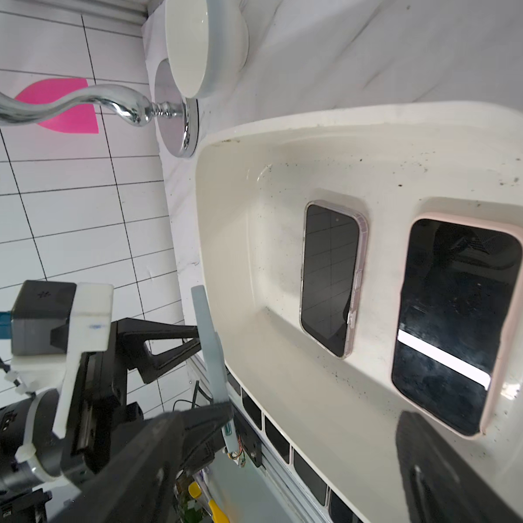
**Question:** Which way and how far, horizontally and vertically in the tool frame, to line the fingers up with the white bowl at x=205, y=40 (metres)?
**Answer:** left: 0.087 / up: 0.142

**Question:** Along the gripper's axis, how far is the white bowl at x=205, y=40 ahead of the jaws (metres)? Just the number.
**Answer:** 0.289

